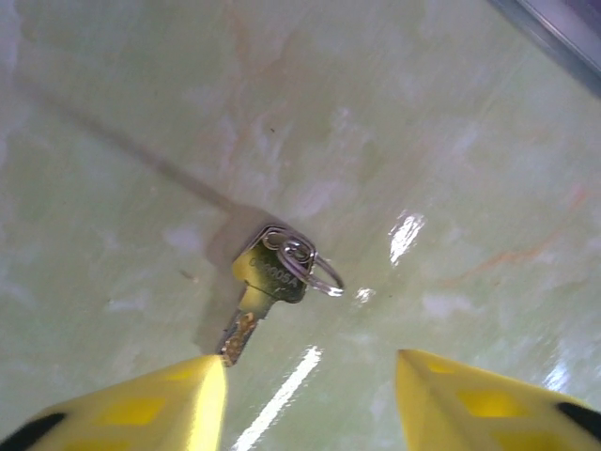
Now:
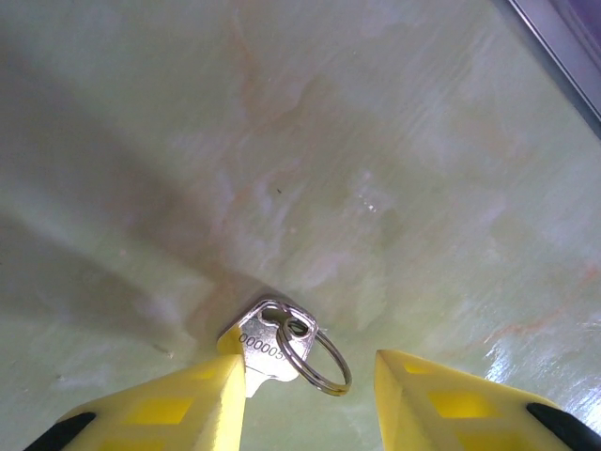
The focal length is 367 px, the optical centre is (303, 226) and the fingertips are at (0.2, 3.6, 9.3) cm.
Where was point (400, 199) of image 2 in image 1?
[377, 132]
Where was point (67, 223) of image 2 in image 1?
[111, 166]
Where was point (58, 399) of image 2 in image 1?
[109, 320]
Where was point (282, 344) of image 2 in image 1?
[286, 266]
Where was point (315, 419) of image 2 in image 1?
[327, 345]
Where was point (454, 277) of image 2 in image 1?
[439, 204]
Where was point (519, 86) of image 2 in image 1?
[472, 23]
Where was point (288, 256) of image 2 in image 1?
[286, 187]
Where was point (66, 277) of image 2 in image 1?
[112, 212]
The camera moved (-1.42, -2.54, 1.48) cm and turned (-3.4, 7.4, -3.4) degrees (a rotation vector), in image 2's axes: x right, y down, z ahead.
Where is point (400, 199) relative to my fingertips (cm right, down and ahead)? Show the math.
In image 1: (377, 132)
Lens distortion: small
Corrected for the turn = (377, 132) rotated by (3.4, -7.4, 3.4) degrees = (336, 114)
Disparity in y = 114 - 199 = -85 px
Pixels from centre = 114 - 226 = -112 px
Depth = (focal length * move down - pixels from centre * move ahead) / disparity = (367 * (-2.54) - (-112) * 1.48) / (-85) = (-932.18 - (-165.76)) / (-85) = -766.42 / (-85) = 9.0 cm
Right of the camera = (x - centre x) * depth / focal length = (400 - 303) * 9.0 / 367 = 2.4 cm
Down from the camera = (y - centre y) * depth / focal length = (199 - 226) * 9.0 / 367 = -0.7 cm
Offset = (right, down, depth) - fingertips = (2.4, -0.7, 9.0) - (0.2, 3.6, 9.3) = (2.2, -4.3, -0.3) cm
Would the fingertips close on that exact spot? no
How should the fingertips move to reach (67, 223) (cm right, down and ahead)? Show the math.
In image 1: (111, 166)
Lens distortion: small
Corrected for the turn = (111, 166) rotated by (3.4, -7.4, 3.4) degrees = (48, 124)
Disparity in y = 124 - 223 = -99 px
Pixels from centre = 124 - 226 = -102 px
Depth = (focal length * move down - pixels from centre * move ahead) / disparity = (367 * (-2.54) - (-102) * 1.48) / (-99) = (-932.18 - (-150.96)) / (-99) = -781.22 / (-99) = 7.9 cm
Right of the camera = (x - centre x) * depth / focal length = (67 - 303) * 7.9 / 367 = -5.1 cm
Down from the camera = (y - centre y) * depth / focal length = (223 - 226) * 7.9 / 367 = -0.1 cm
Offset = (right, down, depth) - fingertips = (-5.1, -0.1, 7.9) - (0.2, 3.6, 9.3) = (-5.3, -3.7, -1.4) cm
Would the fingertips close on that exact spot? no
